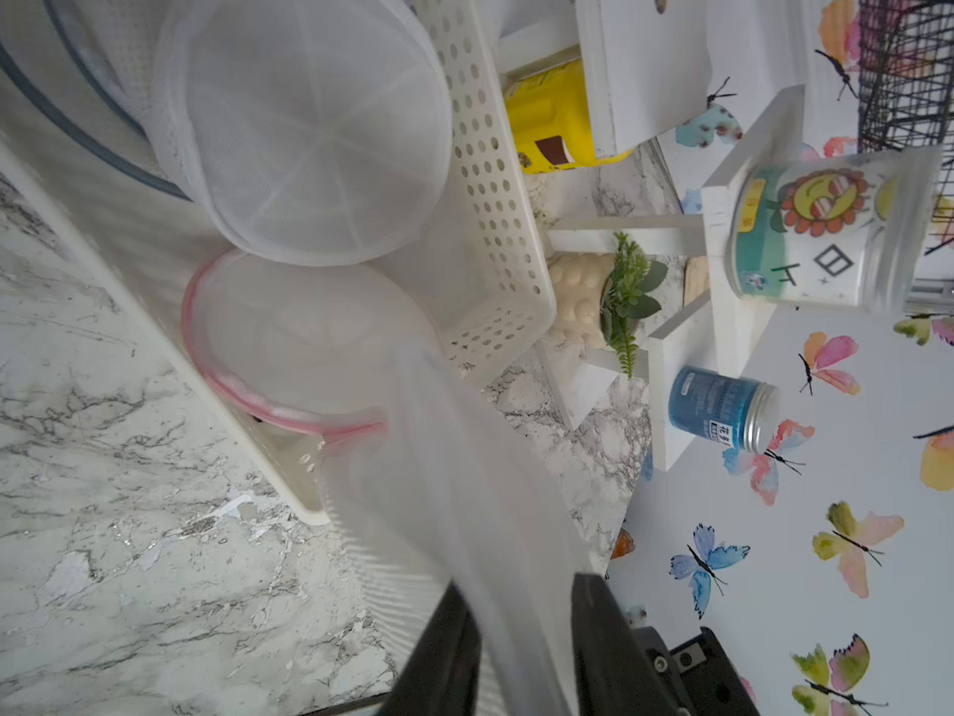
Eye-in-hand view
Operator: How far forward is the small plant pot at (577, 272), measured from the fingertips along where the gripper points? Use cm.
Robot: Close to 34.6 centimeters.
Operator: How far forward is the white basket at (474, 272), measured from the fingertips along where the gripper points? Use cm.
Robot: Close to 32.2 centimeters.
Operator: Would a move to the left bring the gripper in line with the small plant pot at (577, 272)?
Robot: no
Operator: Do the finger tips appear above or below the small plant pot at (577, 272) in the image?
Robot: The finger tips appear below the small plant pot at (577, 272) in the image.
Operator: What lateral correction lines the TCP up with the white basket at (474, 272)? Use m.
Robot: About 0.049 meters left.
